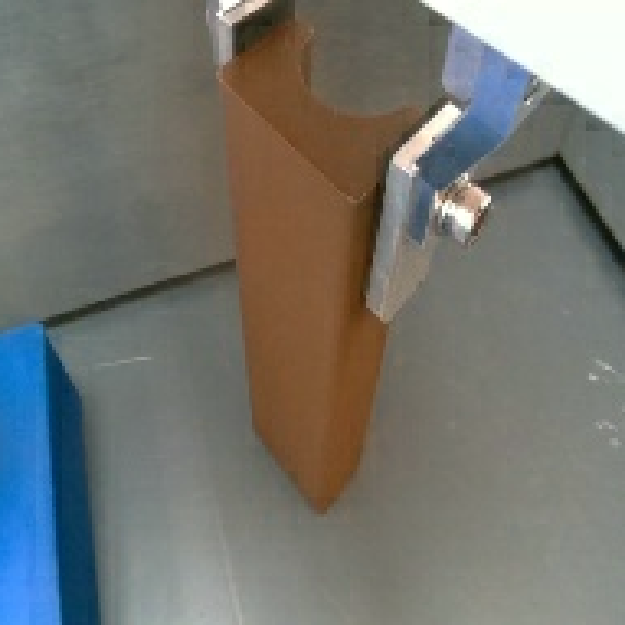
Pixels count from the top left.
**Between the spot at pixel 368,201 and the spot at pixel 139,99, which is further from where the shot was taken?**
the spot at pixel 139,99

**How far away from the viewer does the spot at pixel 371,322 sit? No need to be exact. Say it as you would aloud.**
one hundred sixty-six millimetres

**How do the spot at pixel 302,129 and the spot at pixel 89,4 compare, which is closer to the camera?**
the spot at pixel 302,129

**Depth of the spot at pixel 296,109 from the viewer? No need to be exact. Say it as you would aloud.**
one hundred thirty-two millimetres

